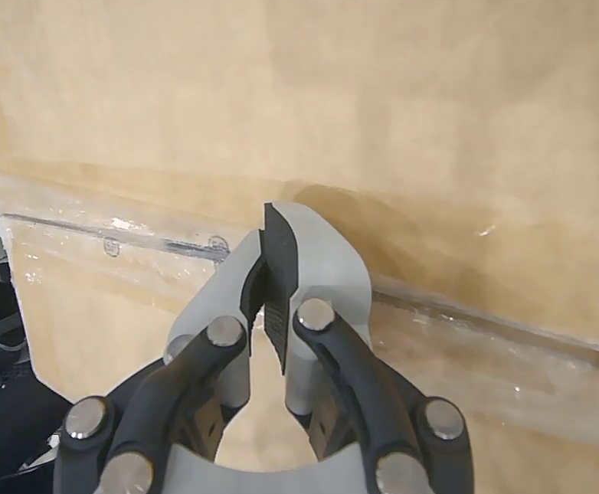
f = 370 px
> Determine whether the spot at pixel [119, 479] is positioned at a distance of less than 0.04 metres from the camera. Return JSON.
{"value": false}
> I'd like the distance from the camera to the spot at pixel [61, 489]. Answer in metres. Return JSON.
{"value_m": 0.067}
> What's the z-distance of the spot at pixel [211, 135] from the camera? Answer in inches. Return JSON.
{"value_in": 6.2}
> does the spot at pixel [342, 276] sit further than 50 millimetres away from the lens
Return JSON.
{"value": true}
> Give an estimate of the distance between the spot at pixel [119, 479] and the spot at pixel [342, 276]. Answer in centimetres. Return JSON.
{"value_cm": 6.3}
